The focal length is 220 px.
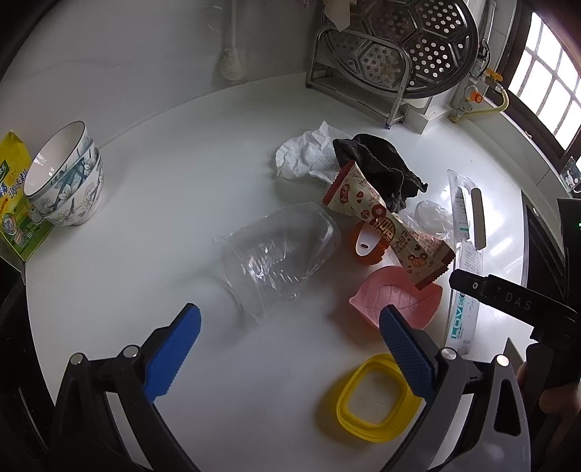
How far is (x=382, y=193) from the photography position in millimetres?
183

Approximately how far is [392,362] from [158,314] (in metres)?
0.204

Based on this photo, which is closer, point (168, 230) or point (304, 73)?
point (168, 230)

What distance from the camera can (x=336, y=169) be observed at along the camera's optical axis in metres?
0.220

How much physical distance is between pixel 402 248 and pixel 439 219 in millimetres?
93

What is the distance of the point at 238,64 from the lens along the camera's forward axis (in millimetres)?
277

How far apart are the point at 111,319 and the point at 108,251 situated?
7.8cm

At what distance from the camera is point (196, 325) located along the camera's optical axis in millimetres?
101

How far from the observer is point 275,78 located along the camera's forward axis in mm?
359

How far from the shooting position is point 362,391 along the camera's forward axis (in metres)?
0.146

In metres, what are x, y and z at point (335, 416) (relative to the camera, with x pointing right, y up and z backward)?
(0.036, -0.138, -0.135)

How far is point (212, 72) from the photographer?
0.271 meters

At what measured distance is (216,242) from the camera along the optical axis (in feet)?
0.669

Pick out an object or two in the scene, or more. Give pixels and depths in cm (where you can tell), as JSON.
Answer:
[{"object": "white counter", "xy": [163, 189], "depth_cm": 23.2}, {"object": "red snack wrapper", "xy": [387, 225], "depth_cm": 15.6}, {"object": "steel steamer rack", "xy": [396, 55]}, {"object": "yellow lid", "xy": [374, 399], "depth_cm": 14.2}, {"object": "yellow-green pouch", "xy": [16, 203]}, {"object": "clear plastic cup", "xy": [278, 256]}]

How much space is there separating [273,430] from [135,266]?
7.62 inches

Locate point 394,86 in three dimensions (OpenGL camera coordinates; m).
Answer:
(0.184, 0.277, -0.290)

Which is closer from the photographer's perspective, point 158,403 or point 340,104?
point 158,403

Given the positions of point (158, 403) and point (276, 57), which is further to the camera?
point (276, 57)
